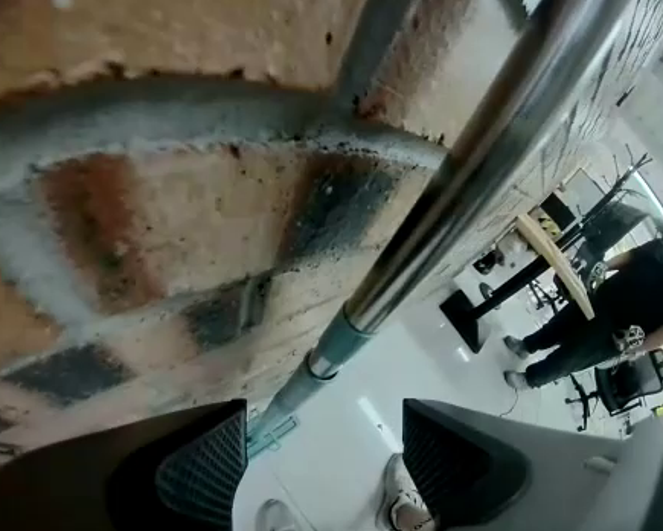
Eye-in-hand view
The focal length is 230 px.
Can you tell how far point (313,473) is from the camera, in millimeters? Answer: approx. 586 mm
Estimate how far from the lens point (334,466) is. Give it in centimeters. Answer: approx. 62.7 cm
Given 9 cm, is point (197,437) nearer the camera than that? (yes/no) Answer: yes
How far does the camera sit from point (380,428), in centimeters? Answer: approx. 78.6 cm
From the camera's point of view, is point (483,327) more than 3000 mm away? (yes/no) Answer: no
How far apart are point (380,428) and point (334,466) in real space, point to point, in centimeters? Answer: approx. 24.9 cm
